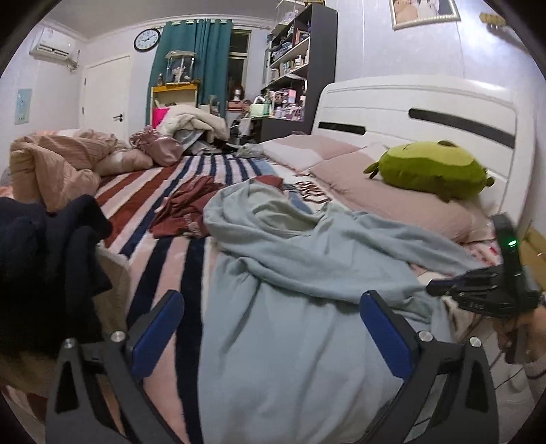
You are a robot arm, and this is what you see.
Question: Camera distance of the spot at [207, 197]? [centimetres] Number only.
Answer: 43.0

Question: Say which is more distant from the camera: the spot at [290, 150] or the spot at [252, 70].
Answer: spot at [252, 70]

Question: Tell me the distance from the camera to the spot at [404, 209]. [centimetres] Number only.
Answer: 42.3

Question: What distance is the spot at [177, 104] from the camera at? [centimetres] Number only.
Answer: 221.6

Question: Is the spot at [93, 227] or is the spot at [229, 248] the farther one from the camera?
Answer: spot at [229, 248]

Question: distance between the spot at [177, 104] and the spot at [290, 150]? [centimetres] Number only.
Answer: 217.6

